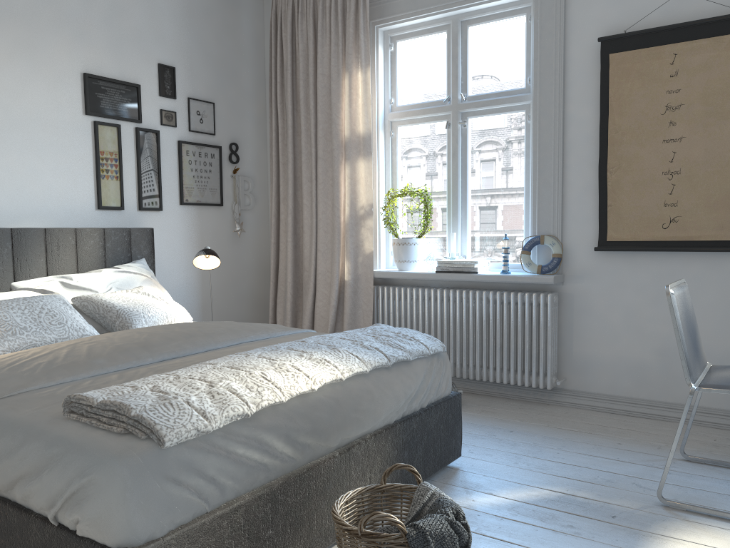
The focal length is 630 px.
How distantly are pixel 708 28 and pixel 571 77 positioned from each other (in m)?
0.69

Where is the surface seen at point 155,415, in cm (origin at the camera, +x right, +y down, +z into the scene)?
(-50, 31, 150)

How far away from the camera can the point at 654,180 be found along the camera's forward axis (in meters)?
3.27

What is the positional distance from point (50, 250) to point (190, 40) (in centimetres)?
176

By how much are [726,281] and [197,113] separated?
10.9ft

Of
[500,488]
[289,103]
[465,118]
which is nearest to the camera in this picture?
[500,488]

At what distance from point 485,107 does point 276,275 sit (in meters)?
1.81

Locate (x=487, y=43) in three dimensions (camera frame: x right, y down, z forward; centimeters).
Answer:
(76, -149, 389)

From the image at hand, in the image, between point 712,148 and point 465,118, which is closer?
point 712,148

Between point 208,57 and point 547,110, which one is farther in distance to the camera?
point 208,57

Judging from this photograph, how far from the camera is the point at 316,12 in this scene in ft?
13.8

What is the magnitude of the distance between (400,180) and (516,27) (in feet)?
3.90

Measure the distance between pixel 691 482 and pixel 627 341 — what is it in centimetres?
106

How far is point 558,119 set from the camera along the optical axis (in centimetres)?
354

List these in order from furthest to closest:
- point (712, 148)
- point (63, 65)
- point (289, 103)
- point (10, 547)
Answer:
point (289, 103) → point (63, 65) → point (712, 148) → point (10, 547)

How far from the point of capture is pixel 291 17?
429 cm

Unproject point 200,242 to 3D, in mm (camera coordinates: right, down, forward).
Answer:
(-1119, -295, 4304)

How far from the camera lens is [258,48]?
15.4ft

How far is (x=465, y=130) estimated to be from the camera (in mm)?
3989

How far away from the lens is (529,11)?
370cm

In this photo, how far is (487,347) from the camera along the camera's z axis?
3791 mm

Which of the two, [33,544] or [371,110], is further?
[371,110]

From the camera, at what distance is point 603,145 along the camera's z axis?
3.40 meters
